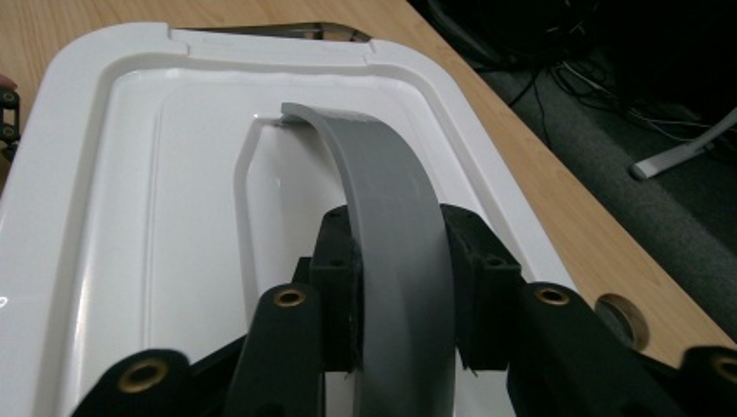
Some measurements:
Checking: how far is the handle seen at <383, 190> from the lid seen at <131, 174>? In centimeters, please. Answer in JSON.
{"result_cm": 14.9}

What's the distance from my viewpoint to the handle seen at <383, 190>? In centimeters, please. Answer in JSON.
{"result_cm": 9.0}

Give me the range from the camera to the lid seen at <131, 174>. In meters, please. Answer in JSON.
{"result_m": 0.181}

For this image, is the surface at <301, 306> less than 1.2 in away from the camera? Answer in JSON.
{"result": false}

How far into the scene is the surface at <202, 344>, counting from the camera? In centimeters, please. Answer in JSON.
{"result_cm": 14.0}

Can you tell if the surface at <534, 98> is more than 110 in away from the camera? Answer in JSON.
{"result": false}

